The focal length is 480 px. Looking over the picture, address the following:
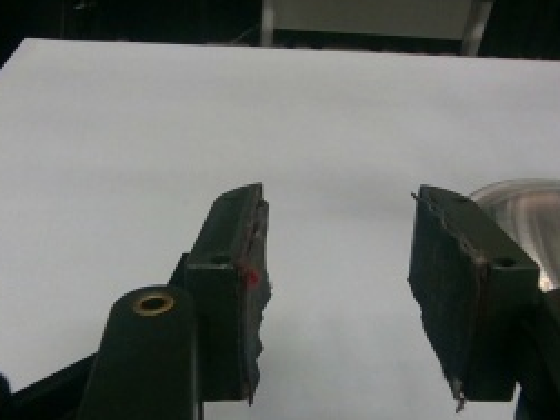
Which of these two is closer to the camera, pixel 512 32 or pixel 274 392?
pixel 274 392

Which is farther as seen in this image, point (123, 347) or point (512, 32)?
point (512, 32)

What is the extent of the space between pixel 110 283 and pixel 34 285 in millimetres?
25

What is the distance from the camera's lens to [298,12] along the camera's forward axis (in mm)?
1539

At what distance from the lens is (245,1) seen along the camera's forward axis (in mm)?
1599

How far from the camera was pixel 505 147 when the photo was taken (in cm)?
28.0

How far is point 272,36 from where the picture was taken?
62.90 inches

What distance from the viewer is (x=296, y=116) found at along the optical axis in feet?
0.946

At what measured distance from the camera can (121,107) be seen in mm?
279

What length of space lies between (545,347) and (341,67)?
316 mm

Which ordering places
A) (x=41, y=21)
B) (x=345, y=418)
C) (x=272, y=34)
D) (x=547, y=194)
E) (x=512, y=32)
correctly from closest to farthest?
(x=345, y=418) → (x=547, y=194) → (x=41, y=21) → (x=272, y=34) → (x=512, y=32)

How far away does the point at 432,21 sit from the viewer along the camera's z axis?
5.206ft

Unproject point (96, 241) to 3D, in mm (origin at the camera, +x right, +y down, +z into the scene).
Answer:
(-71, 12, 190)

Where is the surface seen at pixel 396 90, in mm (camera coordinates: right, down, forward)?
(81, -83, 333)

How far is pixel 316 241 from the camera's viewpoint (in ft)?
0.655

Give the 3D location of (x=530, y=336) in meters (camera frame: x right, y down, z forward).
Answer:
(0.036, 0.018, 0.068)

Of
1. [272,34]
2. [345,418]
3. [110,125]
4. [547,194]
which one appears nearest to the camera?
[345,418]

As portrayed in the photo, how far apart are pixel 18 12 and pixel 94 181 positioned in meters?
1.248

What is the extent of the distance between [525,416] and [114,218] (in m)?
0.171

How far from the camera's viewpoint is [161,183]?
8.84 inches

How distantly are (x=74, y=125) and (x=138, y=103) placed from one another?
0.135 feet

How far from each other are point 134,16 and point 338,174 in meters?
1.723

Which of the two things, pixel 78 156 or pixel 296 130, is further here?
pixel 296 130
